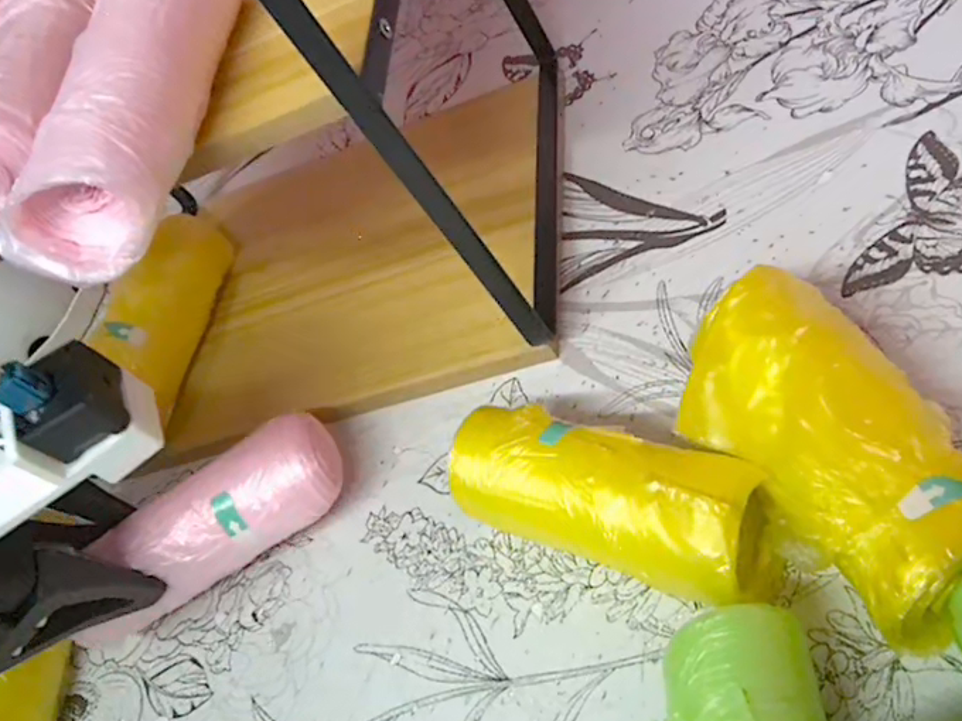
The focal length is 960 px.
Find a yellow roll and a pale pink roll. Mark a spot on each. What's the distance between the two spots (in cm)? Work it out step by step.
Yellow roll: pixel (804, 397), depth ~ 34.1 cm
Pale pink roll: pixel (115, 139), depth ~ 32.5 cm
Difference in the image plane ~ 25.2 cm
Depth difference = 34.1 - 32.5 = 1.6 cm
Distance = sqrt(difference in the image plane**2 + depth difference**2) = sqrt(25.2**2 + 1.6**2) = 25.3 cm
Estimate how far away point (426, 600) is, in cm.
42.7
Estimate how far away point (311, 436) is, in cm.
46.8
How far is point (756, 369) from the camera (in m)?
0.357
